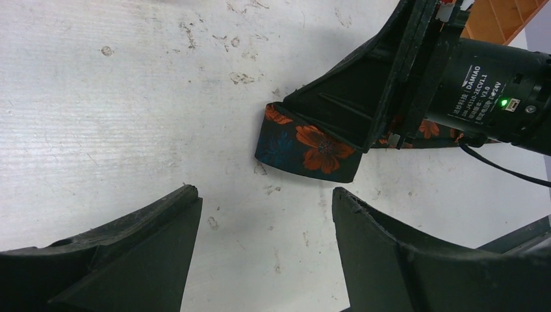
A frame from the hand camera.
| tool tip to the curled fabric @ (297, 149) | 78 mm |
